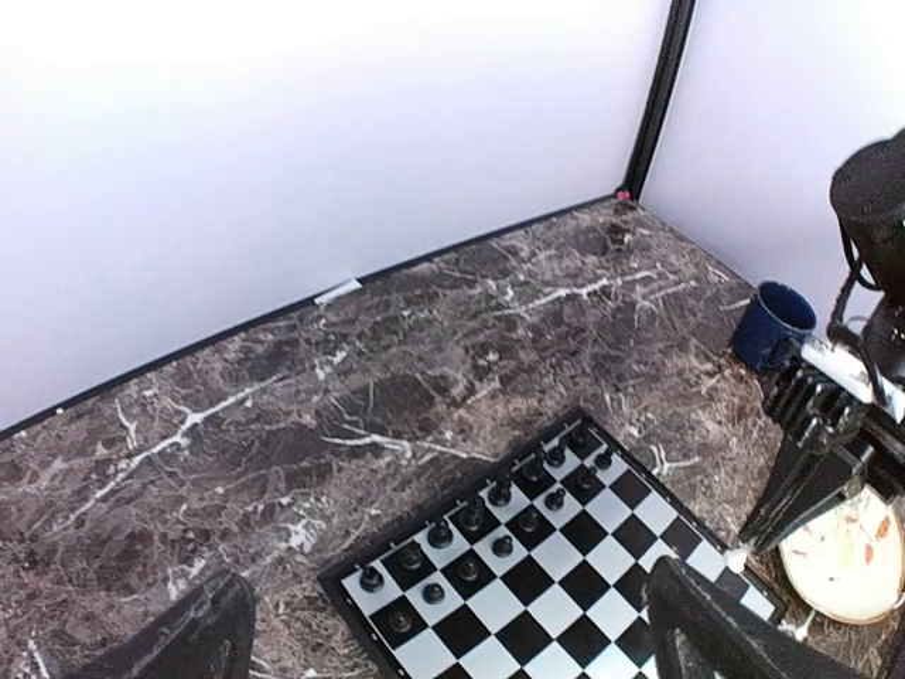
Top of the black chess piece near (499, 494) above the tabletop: 0.02 metres
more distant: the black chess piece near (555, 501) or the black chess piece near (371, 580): the black chess piece near (555, 501)
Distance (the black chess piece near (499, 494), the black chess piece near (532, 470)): 0.04 metres
